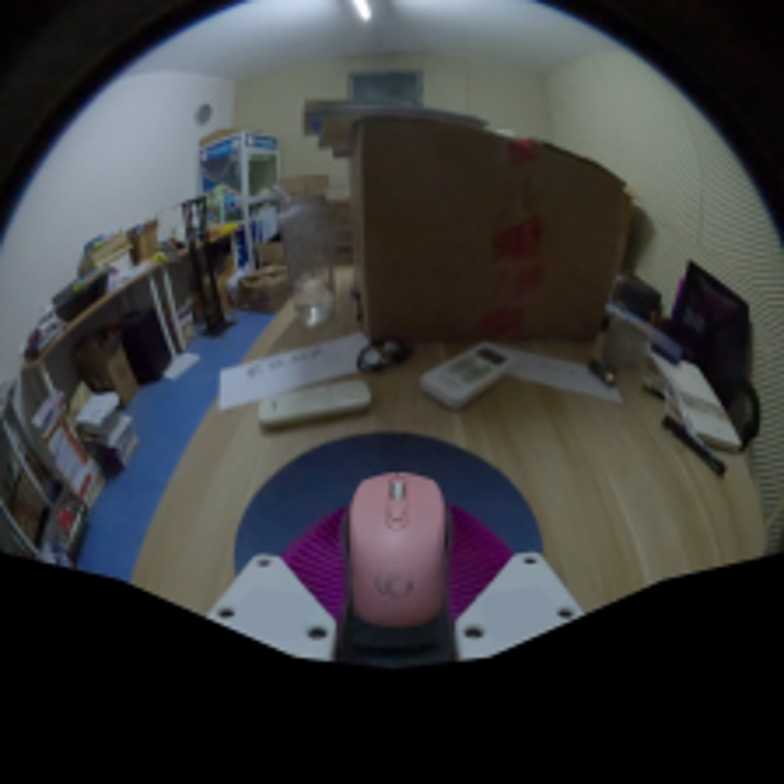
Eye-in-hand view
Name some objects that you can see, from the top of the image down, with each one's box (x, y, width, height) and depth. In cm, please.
cardboard box: [336, 116, 294, 224]; 33.5 cm
cardboard box: [256, 242, 31, 24]; 262.8 cm
cardboard box: [238, 266, 52, 46]; 226.6 cm
white paper sheet: [220, 332, 148, 78]; 39.0 cm
black headphones: [357, 340, 53, 31]; 39.1 cm
white remote control: [420, 343, 91, 67]; 34.1 cm
white paper sheet: [504, 346, 119, 56]; 39.2 cm
white remote control: [259, 382, 112, 45]; 32.1 cm
dark blue round mat: [234, 434, 308, 136]; 24.2 cm

